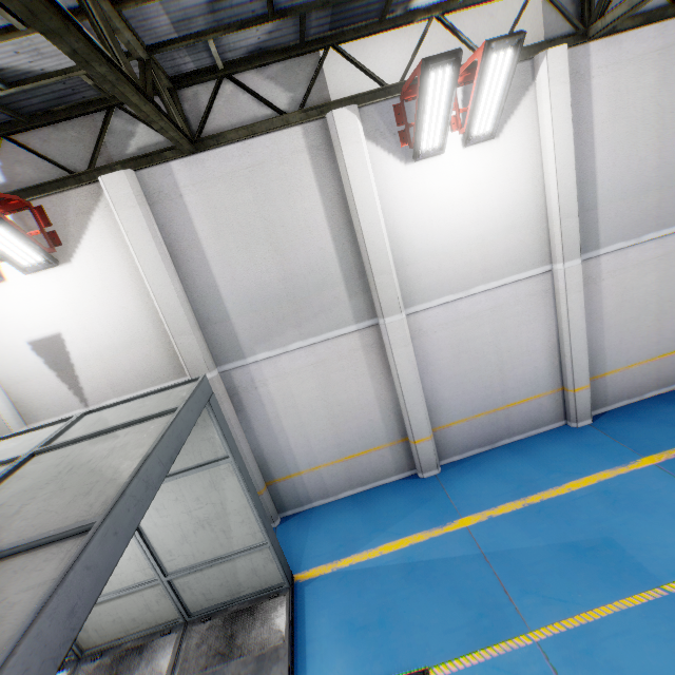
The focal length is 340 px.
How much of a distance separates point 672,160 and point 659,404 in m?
5.55

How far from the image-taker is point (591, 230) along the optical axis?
726 cm

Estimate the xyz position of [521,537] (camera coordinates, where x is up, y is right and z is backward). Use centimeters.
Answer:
(-365, 336, -617)

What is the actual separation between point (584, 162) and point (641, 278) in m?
3.05

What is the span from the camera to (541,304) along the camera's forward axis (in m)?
7.57

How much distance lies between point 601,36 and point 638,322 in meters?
5.94

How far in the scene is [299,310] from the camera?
696cm

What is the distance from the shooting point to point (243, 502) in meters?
5.75

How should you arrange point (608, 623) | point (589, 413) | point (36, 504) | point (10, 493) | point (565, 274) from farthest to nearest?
point (589, 413) → point (565, 274) → point (608, 623) → point (10, 493) → point (36, 504)

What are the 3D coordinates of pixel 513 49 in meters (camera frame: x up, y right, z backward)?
(4.43, 2.70, -5.19)

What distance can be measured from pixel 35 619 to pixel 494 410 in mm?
8347

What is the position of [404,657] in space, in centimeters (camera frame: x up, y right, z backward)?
(-473, 99, -498)

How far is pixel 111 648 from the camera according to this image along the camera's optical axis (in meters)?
6.15

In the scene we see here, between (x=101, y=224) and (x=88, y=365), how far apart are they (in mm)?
2781

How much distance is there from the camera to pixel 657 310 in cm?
798

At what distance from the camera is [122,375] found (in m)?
6.88

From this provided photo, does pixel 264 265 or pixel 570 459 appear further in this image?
pixel 570 459

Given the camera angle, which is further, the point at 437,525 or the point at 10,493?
the point at 437,525

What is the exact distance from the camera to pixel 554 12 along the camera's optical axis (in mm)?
6129

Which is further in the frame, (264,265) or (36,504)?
(264,265)

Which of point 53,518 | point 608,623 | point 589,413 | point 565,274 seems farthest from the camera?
point 589,413

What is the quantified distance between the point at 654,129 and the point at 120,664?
46.6 ft

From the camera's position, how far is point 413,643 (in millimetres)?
5109
